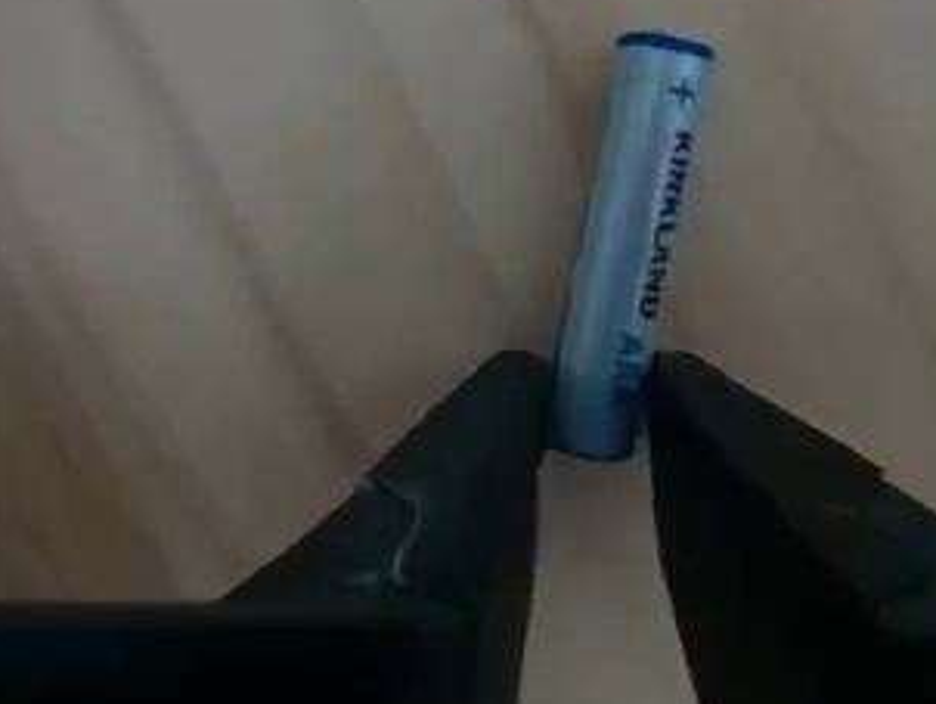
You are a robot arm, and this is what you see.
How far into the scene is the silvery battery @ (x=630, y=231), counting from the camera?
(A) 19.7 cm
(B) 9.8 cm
(B)
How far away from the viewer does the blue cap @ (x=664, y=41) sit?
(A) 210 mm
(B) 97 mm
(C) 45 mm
(B)
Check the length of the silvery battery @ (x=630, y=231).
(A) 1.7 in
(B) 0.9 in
(A)
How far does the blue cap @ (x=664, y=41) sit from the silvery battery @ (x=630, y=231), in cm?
1.9 cm
